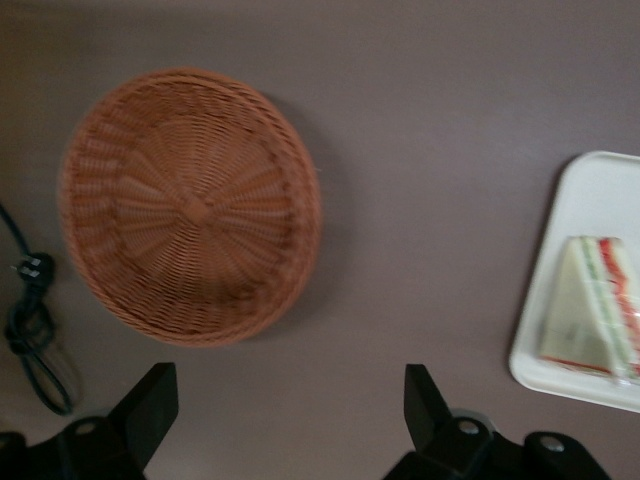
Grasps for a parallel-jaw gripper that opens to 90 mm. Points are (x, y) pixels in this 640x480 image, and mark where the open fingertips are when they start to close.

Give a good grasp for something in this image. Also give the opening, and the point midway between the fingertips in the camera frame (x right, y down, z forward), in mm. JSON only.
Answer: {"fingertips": [[12, 264], [61, 278]], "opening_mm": 69, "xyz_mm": [-361, 33, 486]}

